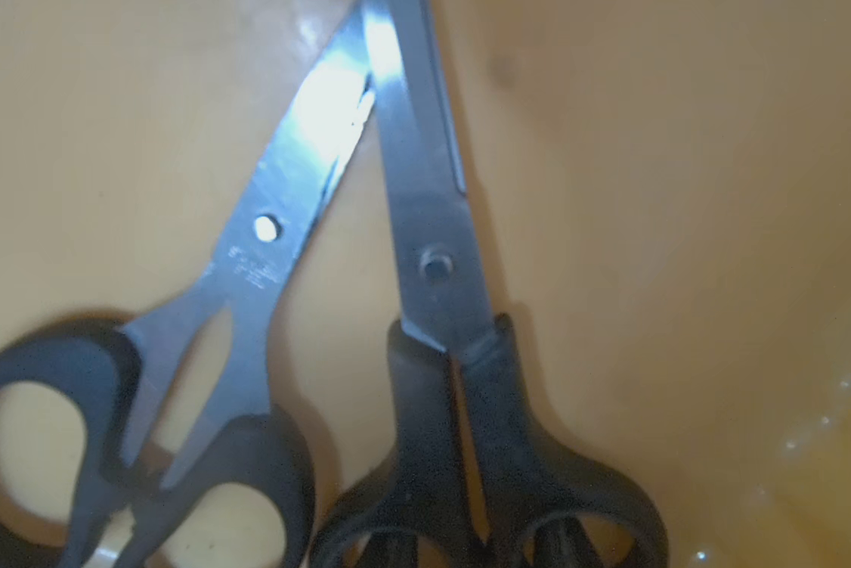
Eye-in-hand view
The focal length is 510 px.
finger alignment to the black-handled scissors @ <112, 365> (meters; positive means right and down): -0.058, -0.034
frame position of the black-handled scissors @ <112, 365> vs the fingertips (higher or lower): higher
